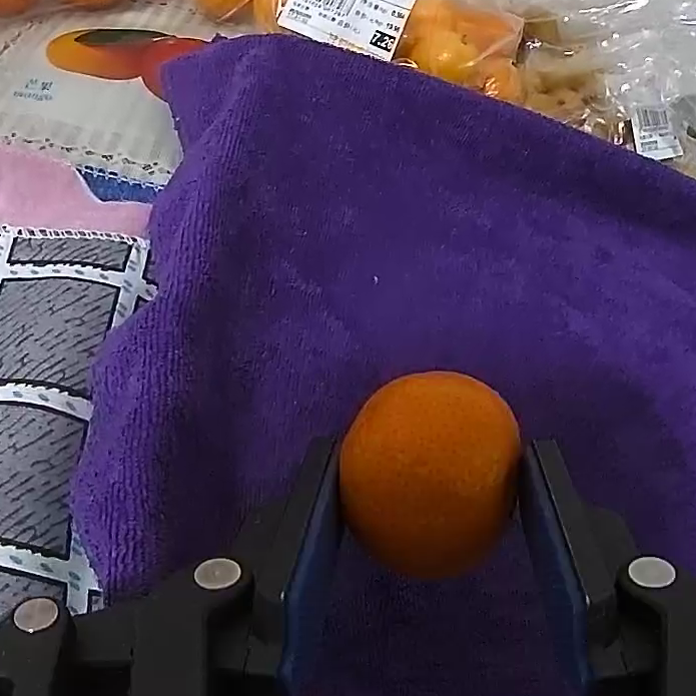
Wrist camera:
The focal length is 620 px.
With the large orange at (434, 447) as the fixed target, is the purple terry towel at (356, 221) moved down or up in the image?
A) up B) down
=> B
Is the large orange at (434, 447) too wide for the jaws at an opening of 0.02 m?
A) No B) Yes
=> B
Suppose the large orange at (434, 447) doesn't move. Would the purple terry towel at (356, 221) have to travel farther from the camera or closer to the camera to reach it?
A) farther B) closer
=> B
